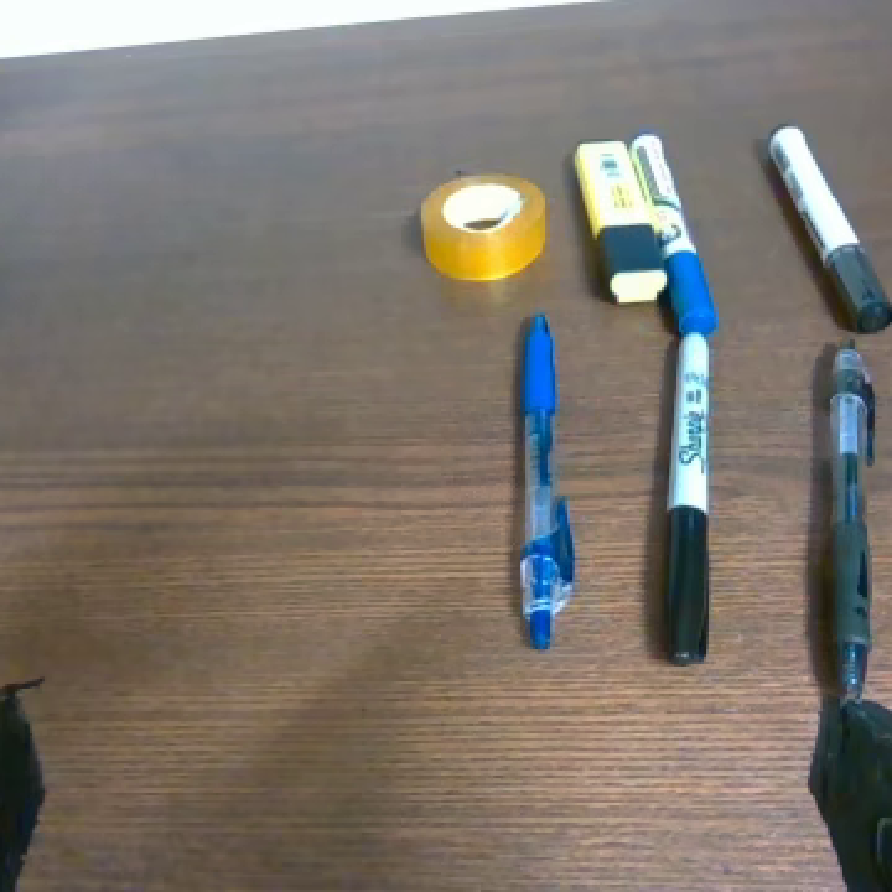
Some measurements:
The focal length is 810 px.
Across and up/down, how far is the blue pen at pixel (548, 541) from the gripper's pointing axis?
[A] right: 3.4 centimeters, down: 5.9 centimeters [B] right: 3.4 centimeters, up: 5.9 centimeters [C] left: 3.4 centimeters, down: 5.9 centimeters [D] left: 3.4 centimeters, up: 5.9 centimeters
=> [A]
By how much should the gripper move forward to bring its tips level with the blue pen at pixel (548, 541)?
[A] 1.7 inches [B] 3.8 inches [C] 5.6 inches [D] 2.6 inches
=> [C]
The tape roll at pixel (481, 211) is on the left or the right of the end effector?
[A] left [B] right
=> [B]
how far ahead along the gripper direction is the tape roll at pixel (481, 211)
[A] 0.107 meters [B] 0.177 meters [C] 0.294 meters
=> [C]
